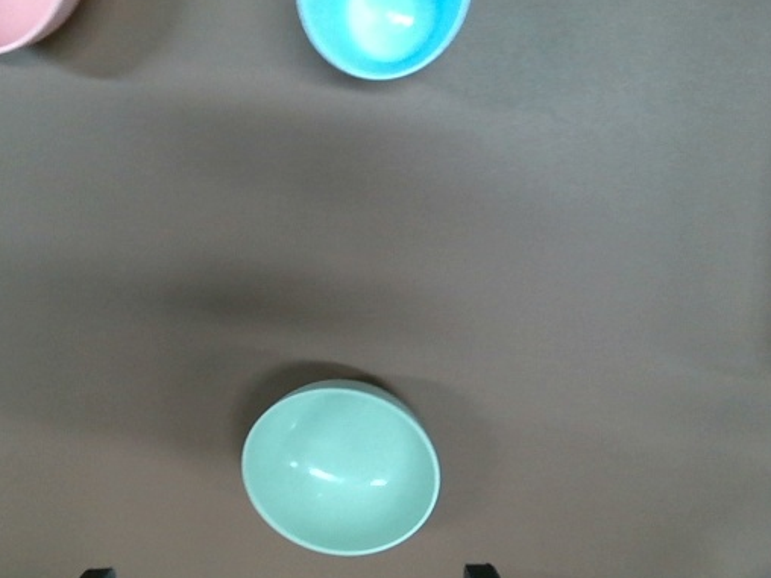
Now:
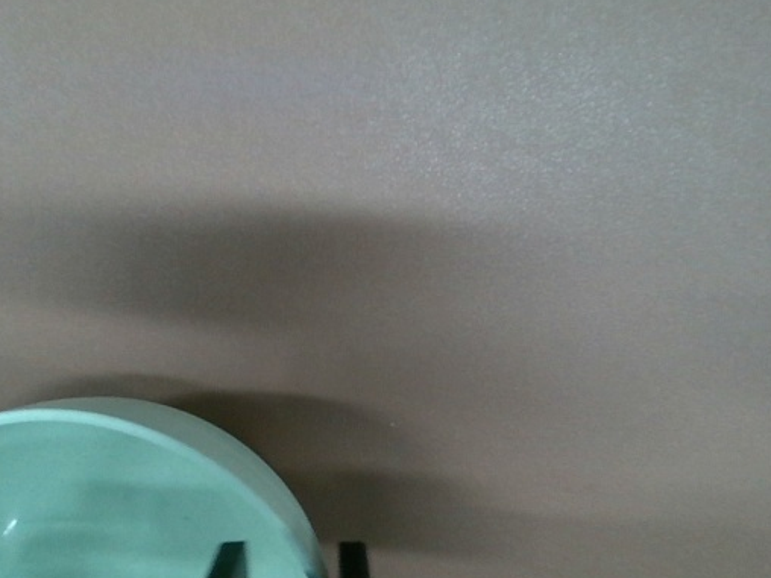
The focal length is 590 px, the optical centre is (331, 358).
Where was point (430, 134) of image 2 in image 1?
[492, 275]
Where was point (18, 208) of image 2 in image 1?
[306, 291]
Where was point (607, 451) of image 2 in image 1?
[558, 407]
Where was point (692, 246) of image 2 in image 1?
[599, 326]
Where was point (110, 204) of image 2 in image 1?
[349, 292]
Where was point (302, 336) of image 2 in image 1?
[428, 352]
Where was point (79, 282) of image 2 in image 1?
[330, 324]
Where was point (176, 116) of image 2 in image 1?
[383, 260]
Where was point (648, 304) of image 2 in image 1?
[579, 348]
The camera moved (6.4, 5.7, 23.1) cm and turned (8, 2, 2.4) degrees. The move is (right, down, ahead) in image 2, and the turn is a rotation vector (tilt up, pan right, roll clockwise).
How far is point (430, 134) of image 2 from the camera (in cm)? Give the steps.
Same point in image 1: (492, 275)
Lens distortion: small
Without the rotation = (492, 275) rotated by (-8, -2, -2.4) degrees = (467, 352)
Shift in y = 352 - 134 = 218 px
Pixels from centre = 352 - 358 = -6 px
Depth = (focal length * move down - pixels from centre * move ahead) / shift = (590 * 5.7 - (-6) * 23.1) / 218 = (3363 - (-138.6)) / 218 = 3501.6 / 218 = 16.1 cm
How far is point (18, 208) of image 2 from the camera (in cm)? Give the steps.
Same point in image 1: (306, 291)
Lens distortion: small
Without the rotation = (306, 291) rotated by (-8, -2, -2.4) degrees = (284, 375)
Shift in x = 284 - 18 = 266 px
Pixels from centre = 284 - 331 = -47 px
Depth = (focal length * move right - pixels from centre * move ahead) / shift = (590 * 6.4 - (-47) * 23.1) / 266 = (3776 - (-1085.7)) / 266 = 4861.7 / 266 = 18.3 cm
